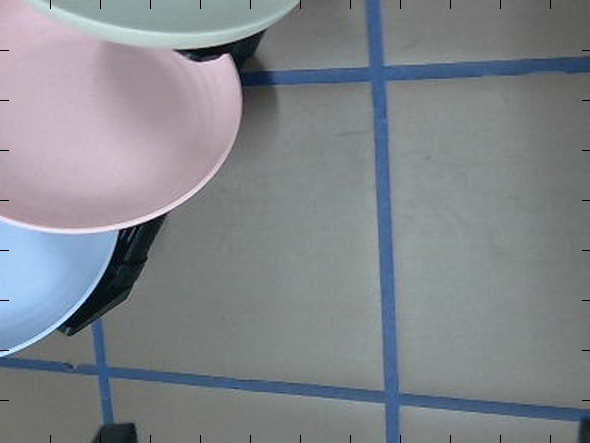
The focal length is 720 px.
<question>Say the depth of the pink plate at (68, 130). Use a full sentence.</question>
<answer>The pink plate at (68, 130) lies at roughly 45.8 cm from the camera.</answer>
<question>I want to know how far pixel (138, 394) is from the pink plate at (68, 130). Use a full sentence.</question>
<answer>Between pixel (138, 394) and the pink plate at (68, 130), the distance is 24.7 cm.</answer>
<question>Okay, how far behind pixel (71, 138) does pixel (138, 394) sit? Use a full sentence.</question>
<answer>The difference in camera distance, pixel (138, 394) minus pixel (71, 138), is 14.5 cm.</answer>
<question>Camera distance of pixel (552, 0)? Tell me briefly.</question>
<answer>Pixel (552, 0) lies at roughly 43.6 cm from the camera.</answer>
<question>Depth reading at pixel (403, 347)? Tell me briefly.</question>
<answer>The camera's distance to pixel (403, 347) comes out to 52.4 cm.</answer>
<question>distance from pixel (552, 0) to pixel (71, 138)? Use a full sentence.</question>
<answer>A string stretched from pixel (552, 0) to pixel (71, 138) would measure 31.4 cm.</answer>
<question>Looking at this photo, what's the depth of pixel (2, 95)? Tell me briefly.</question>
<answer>Pixel (2, 95) has a depth from the camera of 45.6 cm.</answer>
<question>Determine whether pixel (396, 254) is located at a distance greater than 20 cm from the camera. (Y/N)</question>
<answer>Y</answer>
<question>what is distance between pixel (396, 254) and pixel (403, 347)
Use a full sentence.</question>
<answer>A string stretched from pixel (396, 254) to pixel (403, 347) would measure 7.1 cm.</answer>
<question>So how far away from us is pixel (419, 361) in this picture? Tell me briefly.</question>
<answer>The range from the camera to pixel (419, 361) is 52.3 cm.</answer>
